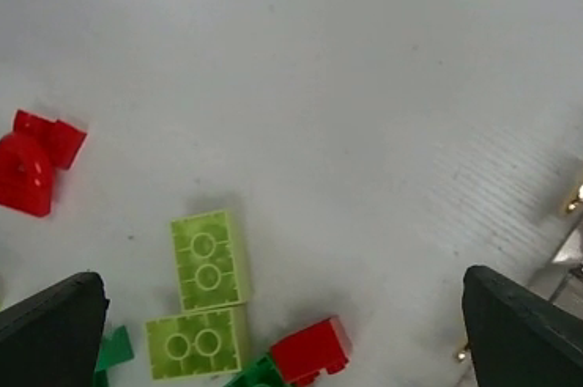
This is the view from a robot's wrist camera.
Q1. Which of these is tinier in real life, the green brick located at (211, 261) or the red lego located at (312, 351)?
A1. the red lego

Q2. To get the red lego located at (312, 351) over to the green brick located at (211, 261), would it have to go right or left in the image?
A2. left

Q3. In this photo, which way must the red lego located at (312, 351) travel vertically to reach the green brick located at (211, 261): up or down?
A3. up

